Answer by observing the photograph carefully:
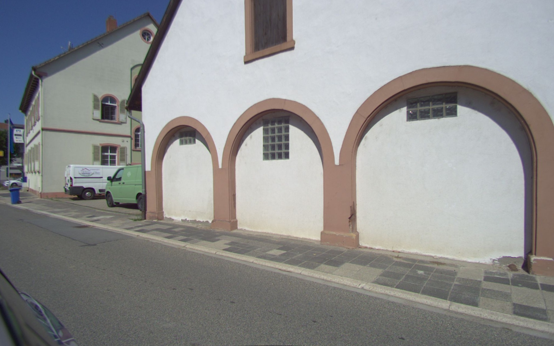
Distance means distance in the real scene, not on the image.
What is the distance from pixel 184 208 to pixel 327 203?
4.95 metres

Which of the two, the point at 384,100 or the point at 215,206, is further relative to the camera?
the point at 215,206

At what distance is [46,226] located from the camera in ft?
29.7

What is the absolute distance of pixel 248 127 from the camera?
748 cm

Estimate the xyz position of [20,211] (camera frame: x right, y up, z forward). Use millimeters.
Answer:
(-11927, -1828, 13595)

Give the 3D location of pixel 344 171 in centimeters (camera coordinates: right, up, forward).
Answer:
(145, 1, 582)

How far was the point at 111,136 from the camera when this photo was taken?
71.7 ft

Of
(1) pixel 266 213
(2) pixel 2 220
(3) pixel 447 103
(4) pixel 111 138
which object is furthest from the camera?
(4) pixel 111 138

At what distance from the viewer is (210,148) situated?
804 cm

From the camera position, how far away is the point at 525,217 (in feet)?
14.3

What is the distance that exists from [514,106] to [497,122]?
300 millimetres

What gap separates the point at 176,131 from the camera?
30.3ft

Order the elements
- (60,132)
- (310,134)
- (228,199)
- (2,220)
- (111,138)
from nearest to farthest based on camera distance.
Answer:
(310,134) → (228,199) → (2,220) → (60,132) → (111,138)

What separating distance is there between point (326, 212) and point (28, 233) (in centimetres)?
809

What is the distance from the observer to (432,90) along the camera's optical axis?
5.12m

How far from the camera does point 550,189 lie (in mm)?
4047

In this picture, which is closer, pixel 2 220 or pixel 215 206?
pixel 215 206

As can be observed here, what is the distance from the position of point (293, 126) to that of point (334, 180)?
1.66m

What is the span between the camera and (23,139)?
30.3 m

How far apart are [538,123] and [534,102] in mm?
309

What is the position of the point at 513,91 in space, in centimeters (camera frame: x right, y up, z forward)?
(358, 117, 428)

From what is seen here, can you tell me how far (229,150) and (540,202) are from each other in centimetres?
620

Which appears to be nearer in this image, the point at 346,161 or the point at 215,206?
the point at 346,161
